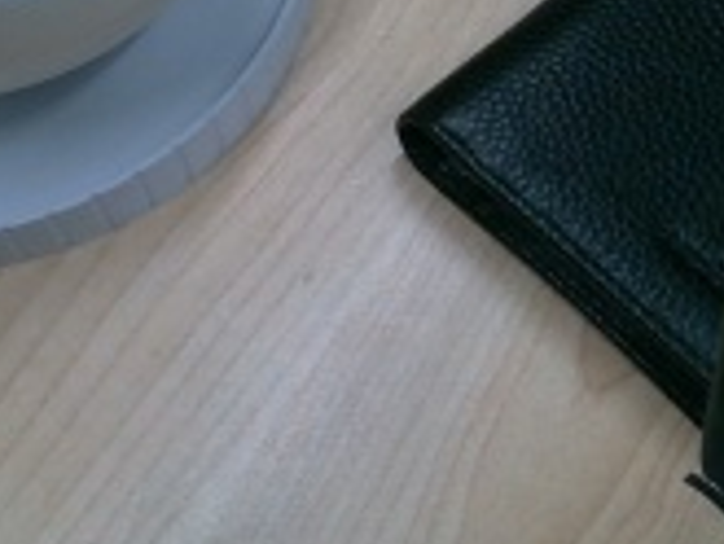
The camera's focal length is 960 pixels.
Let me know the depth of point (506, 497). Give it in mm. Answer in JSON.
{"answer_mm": 184}
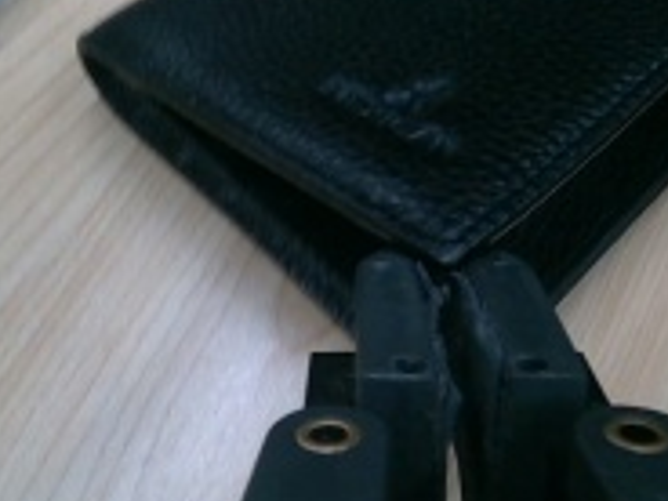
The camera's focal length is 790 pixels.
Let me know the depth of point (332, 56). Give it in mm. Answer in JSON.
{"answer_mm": 122}
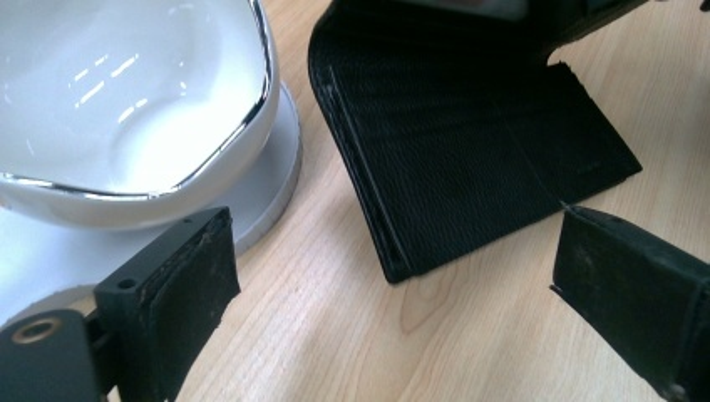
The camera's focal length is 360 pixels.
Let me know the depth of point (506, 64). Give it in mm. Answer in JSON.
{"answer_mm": 204}
